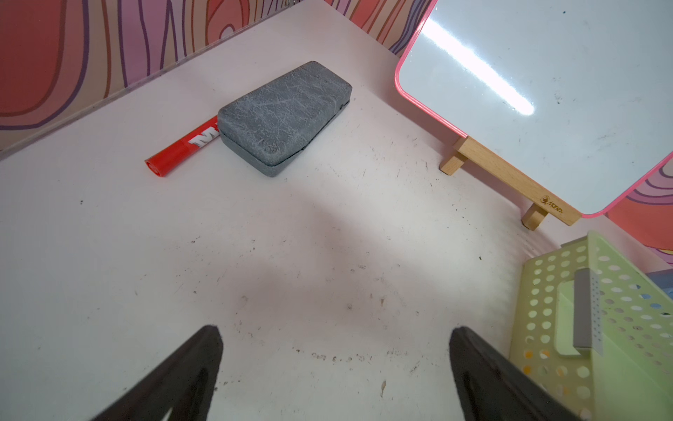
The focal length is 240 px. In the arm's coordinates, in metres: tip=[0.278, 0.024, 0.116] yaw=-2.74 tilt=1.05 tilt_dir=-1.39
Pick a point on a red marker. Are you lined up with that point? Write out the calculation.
Red marker: at (178, 149)
Going straight down, the gripper lands at: (286, 349)
Error right in the picture ≈ -0.112 m
Error up in the picture ≈ 0.138 m
Picture right, in the arm's axes = (cos(yaw), sin(yaw)) = (cos(-2.74), sin(-2.74)) = (-0.920, -0.391)
Picture up, in the arm's axes = (-sin(yaw), cos(yaw)) = (0.391, -0.920)
Move = error right · picture right + error up · picture up = -0.112 · (-0.920, -0.391) + 0.138 · (0.391, -0.920) = (0.157, -0.083) m
Target = tip + move = (0.278, 0.024) + (0.157, -0.083) = (0.435, -0.059) m
Length of the move = √(0.157² + (-0.083)²) = 0.178 m
Lined up (within 0.02 m)? 0.178 ≥ 0.02, so no
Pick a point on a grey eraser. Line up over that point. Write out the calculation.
Grey eraser: at (287, 113)
Going straight down, the gripper lands at: (286, 349)
Error right in the picture ≈ -0.029 m
Error up in the picture ≈ 0.194 m
Picture right, in the arm's axes = (cos(yaw), sin(yaw)) = (cos(-2.74), sin(-2.74)) = (-0.920, -0.391)
Picture up, in the arm's axes = (-sin(yaw), cos(yaw)) = (0.391, -0.920)
Move = error right · picture right + error up · picture up = -0.029 · (-0.920, -0.391) + 0.194 · (0.391, -0.920) = (0.103, -0.167) m
Target = tip + move = (0.278, 0.024) + (0.103, -0.167) = (0.381, -0.143) m
Length of the move = √(0.103² + (-0.167)²) = 0.196 m
Lined up already (within 0.02 m)? 0.196 ≥ 0.02, so no
